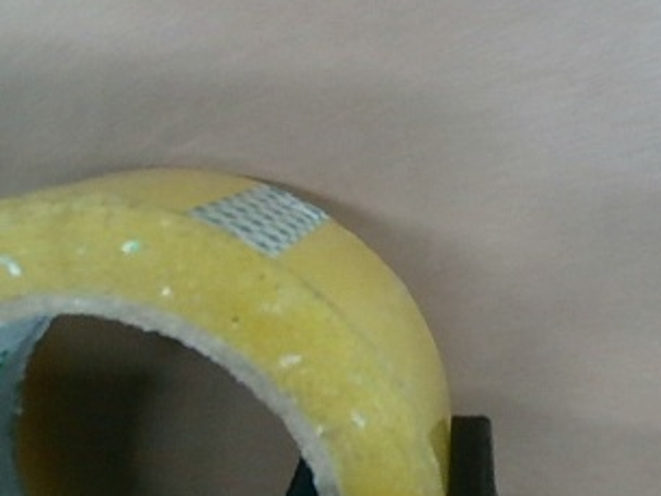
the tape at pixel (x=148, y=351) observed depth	18.5 cm.
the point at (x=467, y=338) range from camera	17.7 cm.
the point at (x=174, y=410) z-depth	18.7 cm.
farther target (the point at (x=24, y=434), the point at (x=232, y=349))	The point at (x=24, y=434).
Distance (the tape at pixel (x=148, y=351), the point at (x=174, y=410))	1.4 cm.
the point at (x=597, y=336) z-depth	17.4 cm.
